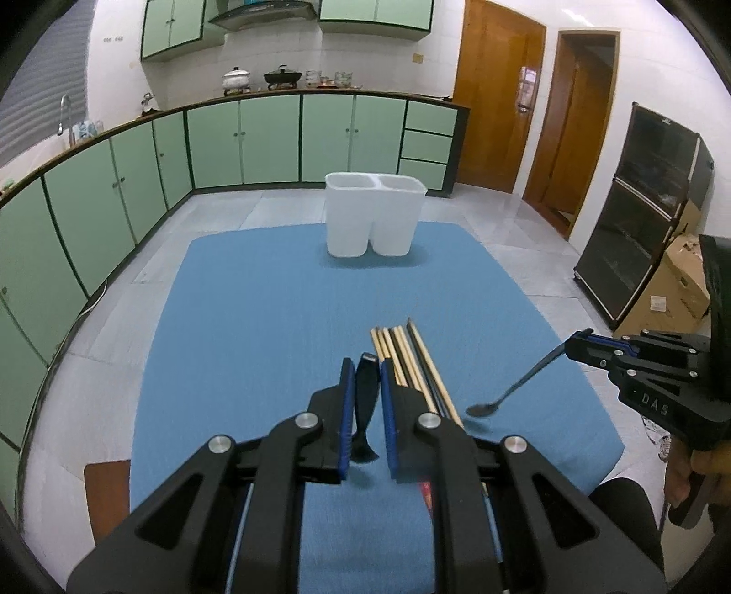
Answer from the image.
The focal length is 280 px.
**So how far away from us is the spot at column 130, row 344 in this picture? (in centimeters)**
81.3

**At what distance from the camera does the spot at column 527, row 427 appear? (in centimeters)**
25.2

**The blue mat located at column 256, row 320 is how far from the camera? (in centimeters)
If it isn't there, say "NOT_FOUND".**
33.6

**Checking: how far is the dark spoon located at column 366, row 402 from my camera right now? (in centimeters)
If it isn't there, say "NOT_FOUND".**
11.7

